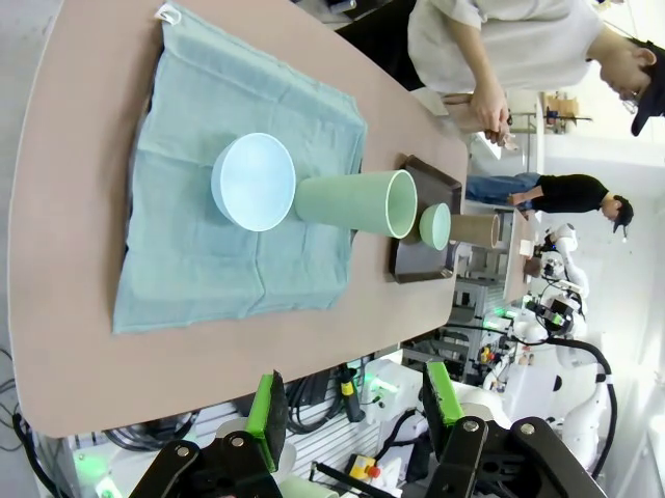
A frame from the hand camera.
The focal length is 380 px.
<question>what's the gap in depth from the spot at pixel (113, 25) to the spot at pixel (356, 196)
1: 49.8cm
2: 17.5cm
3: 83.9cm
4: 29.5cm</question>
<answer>2</answer>
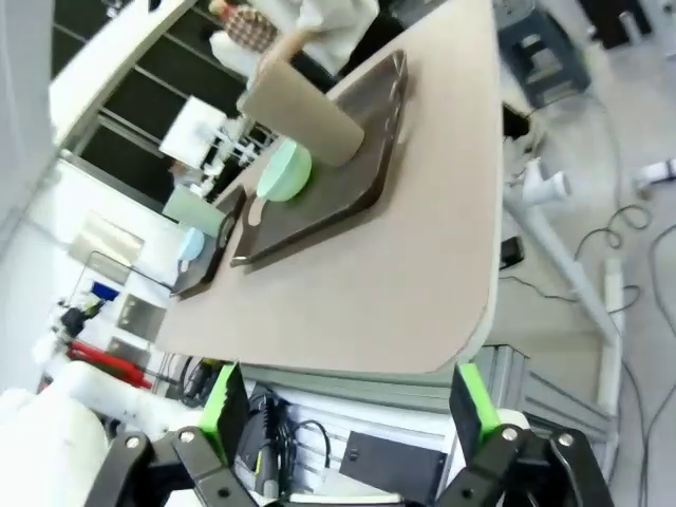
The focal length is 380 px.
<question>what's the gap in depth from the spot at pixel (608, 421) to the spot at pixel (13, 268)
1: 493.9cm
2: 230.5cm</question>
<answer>2</answer>
